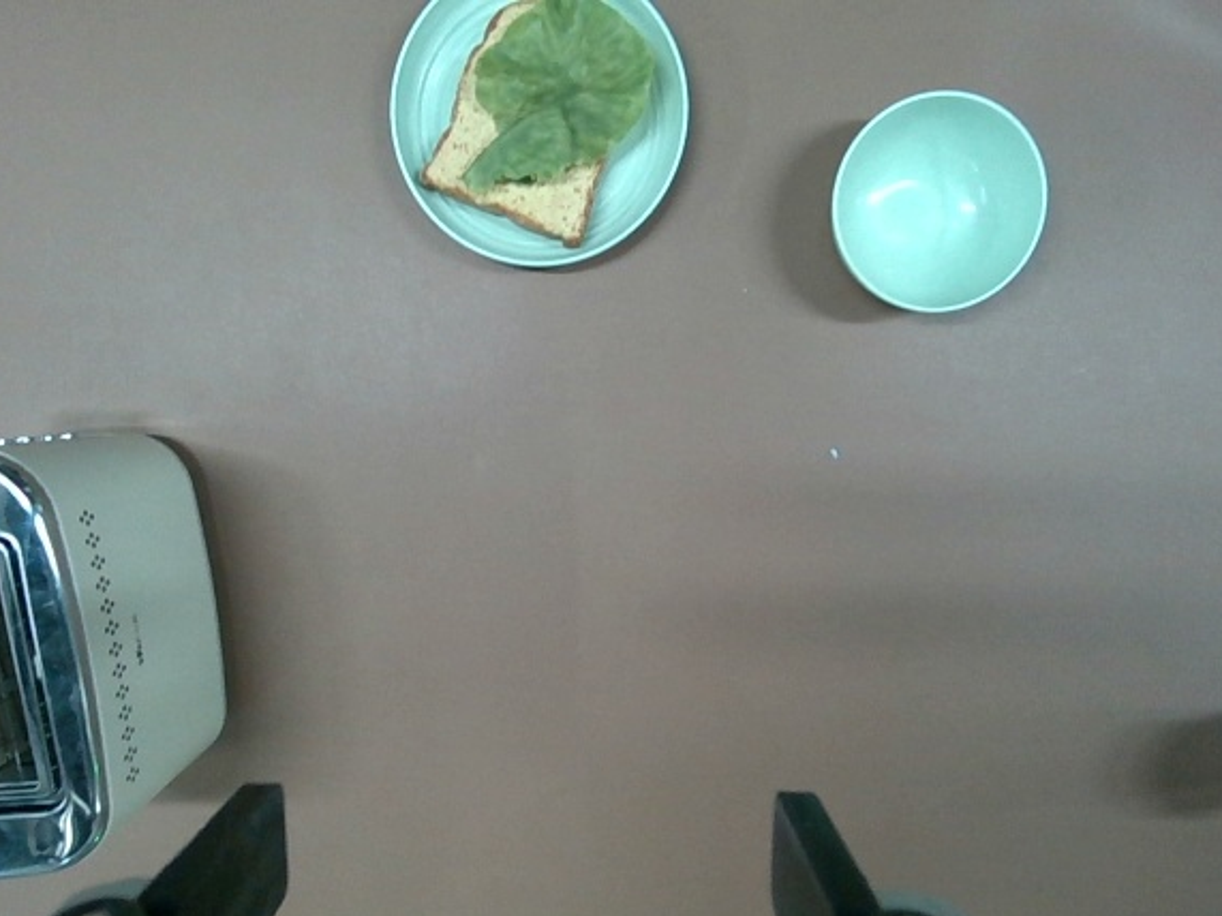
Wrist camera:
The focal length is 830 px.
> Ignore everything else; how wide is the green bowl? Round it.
13cm
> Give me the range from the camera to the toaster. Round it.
46cm
